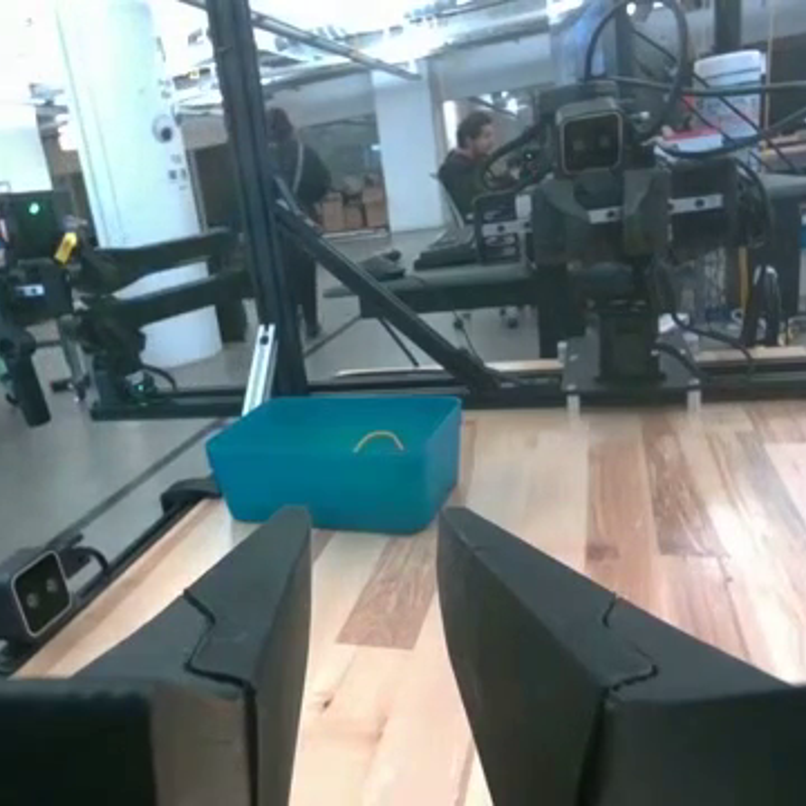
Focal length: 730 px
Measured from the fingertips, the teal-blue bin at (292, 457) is 0.43 m away.
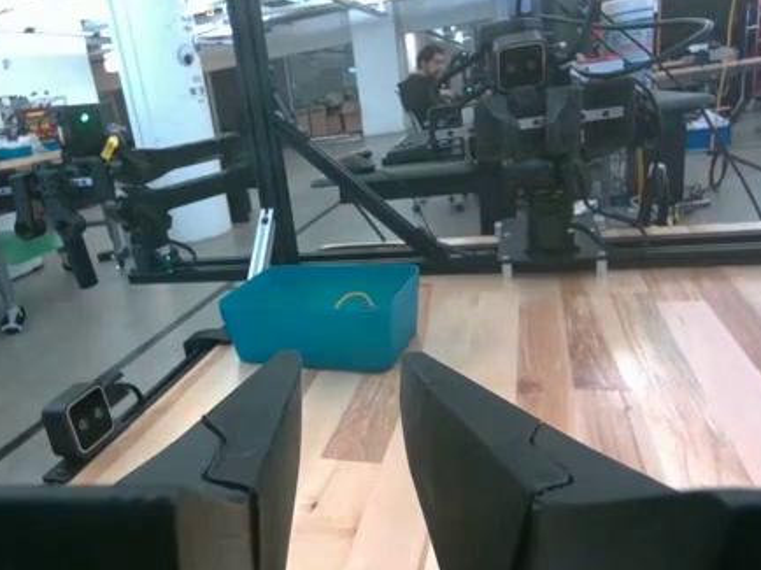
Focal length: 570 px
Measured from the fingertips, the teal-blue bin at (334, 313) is 0.41 m away.
